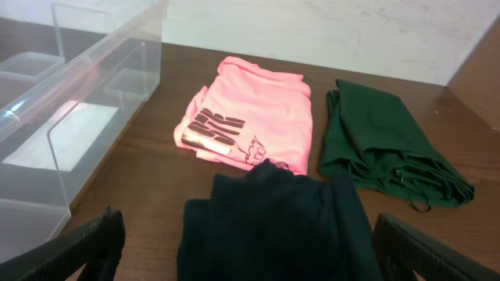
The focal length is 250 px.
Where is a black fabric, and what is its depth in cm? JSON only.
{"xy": [278, 229], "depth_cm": 24.2}
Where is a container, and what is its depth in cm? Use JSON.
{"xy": [55, 58], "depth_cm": 43.7}
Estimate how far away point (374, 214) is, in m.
0.298
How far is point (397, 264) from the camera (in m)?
0.083
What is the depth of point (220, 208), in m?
0.247
